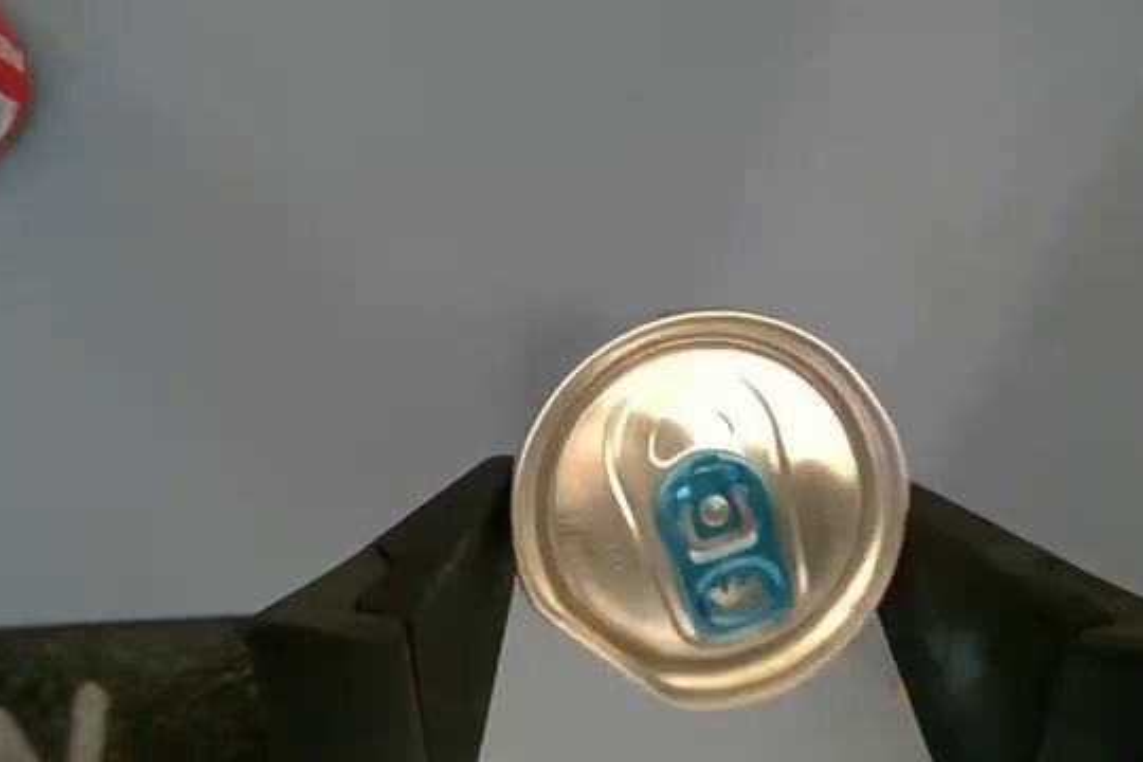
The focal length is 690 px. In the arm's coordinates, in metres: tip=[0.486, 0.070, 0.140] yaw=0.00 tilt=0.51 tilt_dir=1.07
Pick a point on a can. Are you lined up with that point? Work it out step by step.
Can: pixel (708, 498)
Going straight down, the gripper lands at: (699, 500)
Error right in the image ≈ -0.006 m
Error up in the image ≈ 0.002 m
Image right, in the arm's axes = (cos(yaw), sin(yaw)) = (cos(0.00), sin(0.00)) = (1.000, 0.000)
Image up, in the arm's axes = (-sin(yaw), cos(yaw)) = (0.000, 1.000)
Move = error right * image right + error up * image up = -0.006 * (1.000, 0.000) + 0.002 * (0.000, 1.000) = (-0.006, 0.002) m
Goal = tip + move = (0.486, 0.070) + (-0.006, 0.002) = (0.480, 0.072) m
Length of the move = sqrt((-0.006)^2 + 0.002^2) = 0.006 m
Lined up (within 0.02 m)? 0.006 < 0.02, so yes
